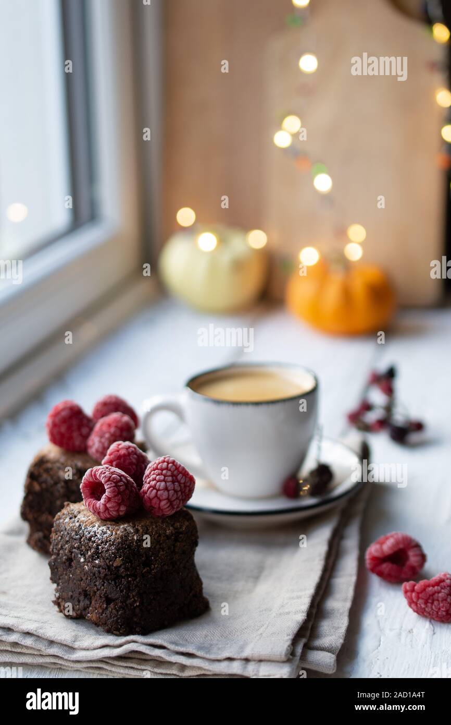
[INFO] the chocolate brownie slice at (125, 570)_width: 62 mm.
[INFO] the white coffee cup at (241, 432) - width: 76 mm.
[INFO] length (the orange pumpkin at (341, 298)): 93 mm.
[INFO] the white pumpkin at (213, 270) span across: 95 mm.
[INFO] depth reading for the white pumpkin at (213, 270): 1153 mm.
[INFO] measured depth of the orange pumpkin at (341, 298): 1103 mm.
